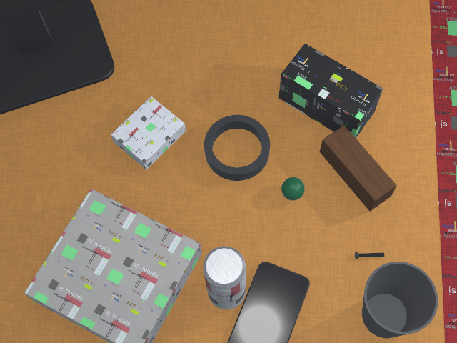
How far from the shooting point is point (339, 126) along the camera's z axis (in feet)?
3.50

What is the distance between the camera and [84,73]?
113.3 centimetres

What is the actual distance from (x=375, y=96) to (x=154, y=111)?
33.1cm

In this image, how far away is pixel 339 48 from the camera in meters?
1.15

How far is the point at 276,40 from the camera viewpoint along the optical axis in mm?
1162

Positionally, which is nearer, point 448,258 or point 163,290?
point 163,290

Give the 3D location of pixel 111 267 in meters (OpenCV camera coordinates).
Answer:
(-0.159, 0.131, 0.969)

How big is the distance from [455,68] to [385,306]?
4.588 ft

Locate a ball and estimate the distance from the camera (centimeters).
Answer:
(293, 189), 102.4 centimeters

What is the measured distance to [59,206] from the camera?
1056 mm

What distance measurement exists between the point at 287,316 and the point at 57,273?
319 millimetres

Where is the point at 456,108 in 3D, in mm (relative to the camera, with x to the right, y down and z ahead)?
(686, -188, 2140)

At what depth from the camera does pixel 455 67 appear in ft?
7.21

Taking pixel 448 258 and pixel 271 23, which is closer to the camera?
pixel 271 23

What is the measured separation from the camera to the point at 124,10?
1.19 m

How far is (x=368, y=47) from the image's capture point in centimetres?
115.3

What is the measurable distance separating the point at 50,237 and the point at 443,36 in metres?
1.61

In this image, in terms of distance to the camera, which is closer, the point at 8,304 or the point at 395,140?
the point at 8,304

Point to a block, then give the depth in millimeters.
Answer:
(357,168), 1021 millimeters
